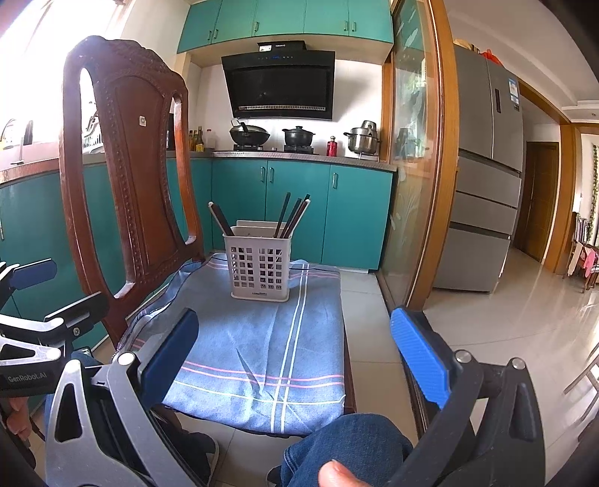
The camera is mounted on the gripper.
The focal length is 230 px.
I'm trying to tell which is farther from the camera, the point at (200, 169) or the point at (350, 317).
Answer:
I think the point at (200, 169).
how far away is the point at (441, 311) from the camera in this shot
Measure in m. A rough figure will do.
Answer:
I'd estimate 1.2 meters.
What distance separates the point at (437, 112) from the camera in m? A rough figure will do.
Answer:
Close to 0.7 meters.
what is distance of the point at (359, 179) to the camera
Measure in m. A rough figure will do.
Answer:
It's roughly 1.4 meters from the lens.
